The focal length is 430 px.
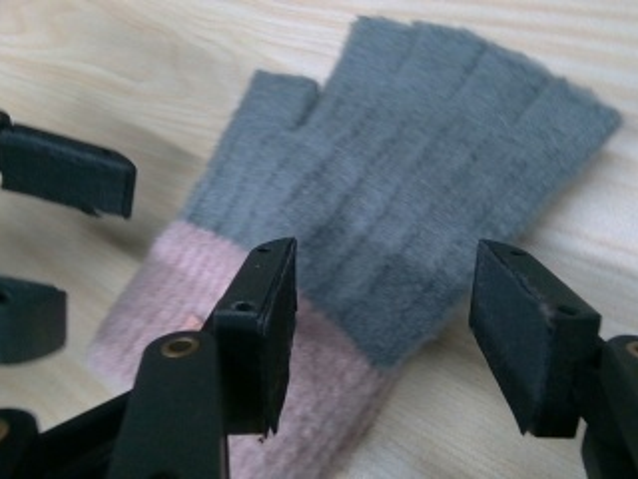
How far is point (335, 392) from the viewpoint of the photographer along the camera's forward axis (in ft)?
0.401

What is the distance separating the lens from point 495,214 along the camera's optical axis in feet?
0.421

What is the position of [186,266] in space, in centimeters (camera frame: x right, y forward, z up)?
(-4.0, 13.4, -0.8)

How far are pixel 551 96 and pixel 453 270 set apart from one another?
6.4 centimetres

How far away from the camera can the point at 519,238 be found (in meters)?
0.132

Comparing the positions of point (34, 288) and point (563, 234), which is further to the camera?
point (563, 234)

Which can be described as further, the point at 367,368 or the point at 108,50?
the point at 108,50

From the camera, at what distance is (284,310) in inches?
3.40

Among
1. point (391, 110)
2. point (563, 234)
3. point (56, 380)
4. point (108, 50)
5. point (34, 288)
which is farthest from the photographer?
point (108, 50)

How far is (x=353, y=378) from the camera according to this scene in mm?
124

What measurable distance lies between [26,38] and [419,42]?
24.2cm

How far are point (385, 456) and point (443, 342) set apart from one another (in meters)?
0.039

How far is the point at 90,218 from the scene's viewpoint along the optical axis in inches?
8.05

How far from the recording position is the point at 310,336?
123 mm

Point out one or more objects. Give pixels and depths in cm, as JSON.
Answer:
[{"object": "glove", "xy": [419, 128], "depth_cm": 14.5}]

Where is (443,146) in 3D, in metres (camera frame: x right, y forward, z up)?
(0.041, 0.140, 0.030)

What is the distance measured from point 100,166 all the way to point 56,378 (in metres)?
0.097

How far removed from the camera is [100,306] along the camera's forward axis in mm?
188
